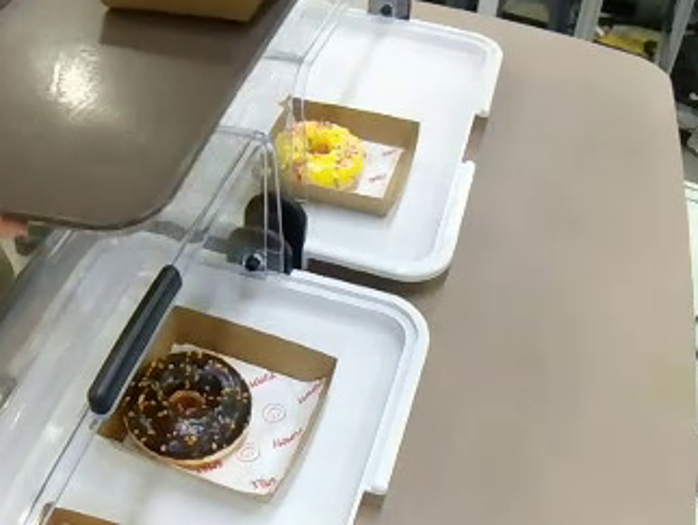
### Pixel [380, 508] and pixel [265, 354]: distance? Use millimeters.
149 mm

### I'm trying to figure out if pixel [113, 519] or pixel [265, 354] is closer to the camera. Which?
pixel [113, 519]

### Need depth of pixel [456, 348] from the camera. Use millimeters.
648 mm

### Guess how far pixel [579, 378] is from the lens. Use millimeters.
638 mm

